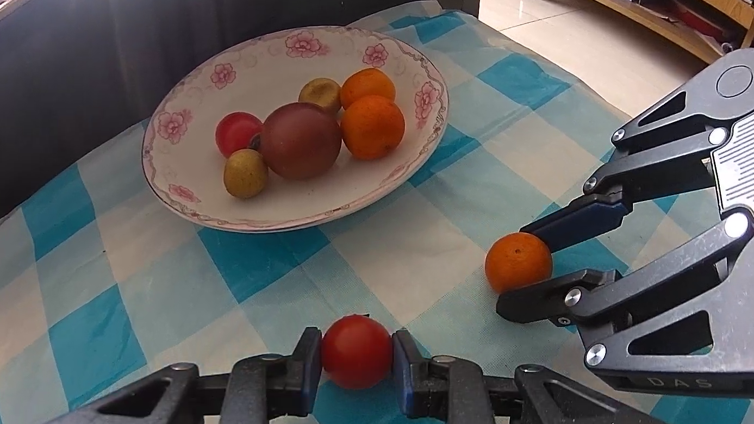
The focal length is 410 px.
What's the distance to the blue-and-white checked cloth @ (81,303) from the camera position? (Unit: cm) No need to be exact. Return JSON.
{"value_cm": 19}

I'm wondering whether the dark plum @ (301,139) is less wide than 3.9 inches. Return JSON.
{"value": true}

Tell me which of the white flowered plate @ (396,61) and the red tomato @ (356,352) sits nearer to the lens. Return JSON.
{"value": "red tomato"}

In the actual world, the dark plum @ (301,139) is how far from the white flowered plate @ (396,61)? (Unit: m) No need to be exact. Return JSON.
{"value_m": 0.10}

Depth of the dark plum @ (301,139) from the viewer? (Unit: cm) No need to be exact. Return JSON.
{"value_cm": 19}

